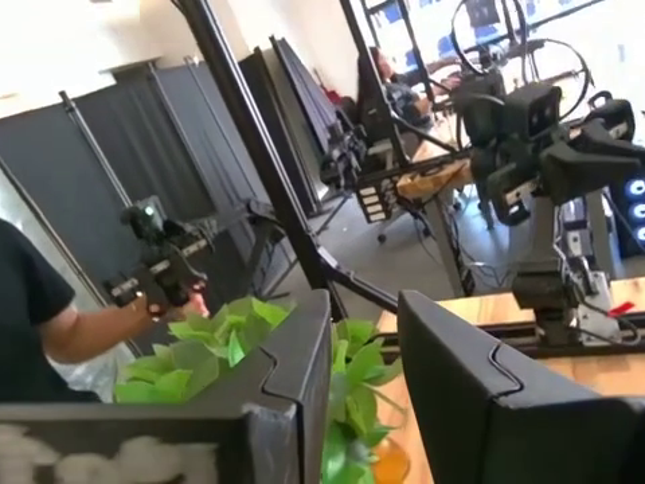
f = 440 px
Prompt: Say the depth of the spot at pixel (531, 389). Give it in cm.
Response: Close to 6.0 cm.

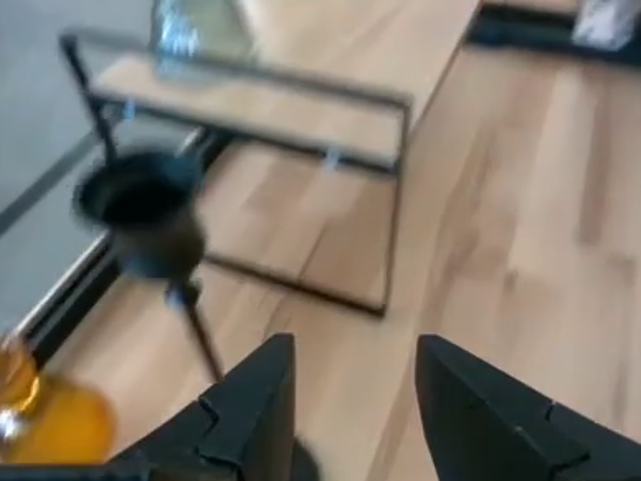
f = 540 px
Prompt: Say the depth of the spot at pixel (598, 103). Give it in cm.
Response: Close to 54.8 cm.

